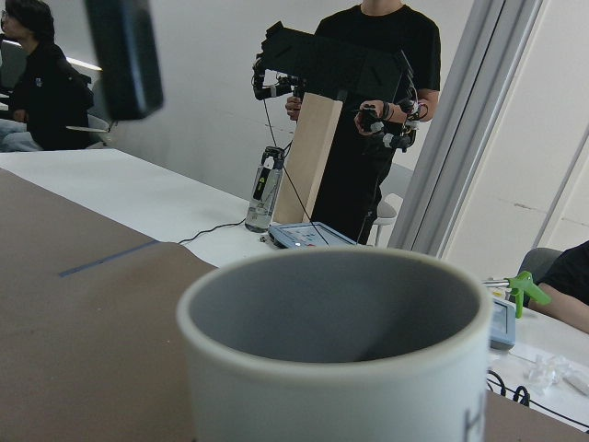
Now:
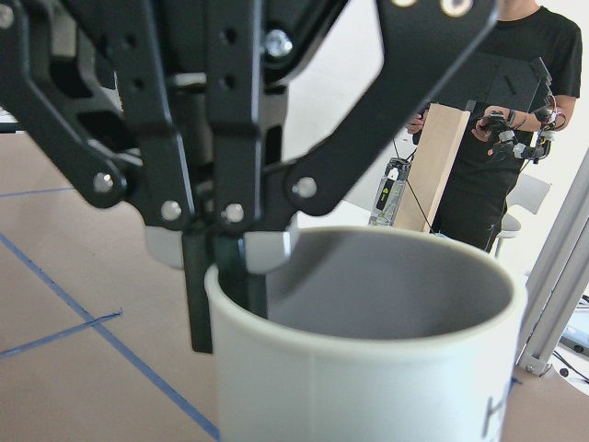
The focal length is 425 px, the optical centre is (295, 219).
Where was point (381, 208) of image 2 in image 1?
[258, 198]
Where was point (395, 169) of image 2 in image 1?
[270, 158]
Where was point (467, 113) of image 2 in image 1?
[339, 103]
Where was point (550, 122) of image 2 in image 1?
[413, 112]
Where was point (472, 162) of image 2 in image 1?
[347, 152]
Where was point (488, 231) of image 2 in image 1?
[365, 218]
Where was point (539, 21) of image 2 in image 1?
[402, 18]
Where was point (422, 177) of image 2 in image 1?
[300, 166]
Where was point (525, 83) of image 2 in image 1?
[388, 74]
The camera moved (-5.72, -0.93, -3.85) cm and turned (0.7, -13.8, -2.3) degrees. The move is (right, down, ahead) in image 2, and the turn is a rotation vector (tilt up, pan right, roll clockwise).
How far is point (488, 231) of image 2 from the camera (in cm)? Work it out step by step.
In image 1: (365, 218)
Lens distortion: small
Corrected for the turn = (365, 218) rotated by (-0.7, 13.8, 2.3) degrees = (477, 229)
Disparity in x = 477 - 488 = -11 px
Pixels from centre = 477 - 295 = 182 px
Depth = (focal length × move right - pixels from centre × move ahead) / disparity = (425 × (-5.72) - 182 × (-3.85)) / (-11) = (-2431 - (-700.7)) / (-11) = -1730.3 / (-11) = 157.3 cm
